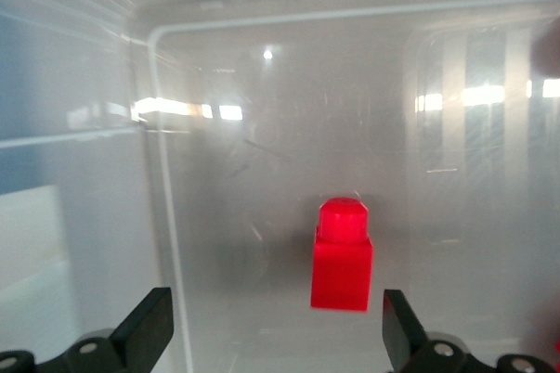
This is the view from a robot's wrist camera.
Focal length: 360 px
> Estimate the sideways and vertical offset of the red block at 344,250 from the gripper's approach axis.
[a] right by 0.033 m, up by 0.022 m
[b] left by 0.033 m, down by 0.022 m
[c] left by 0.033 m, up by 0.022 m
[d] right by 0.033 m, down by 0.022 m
[a] right by 0.033 m, up by 0.022 m
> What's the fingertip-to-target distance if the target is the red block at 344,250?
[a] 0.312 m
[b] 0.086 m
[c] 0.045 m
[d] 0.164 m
[c] 0.045 m
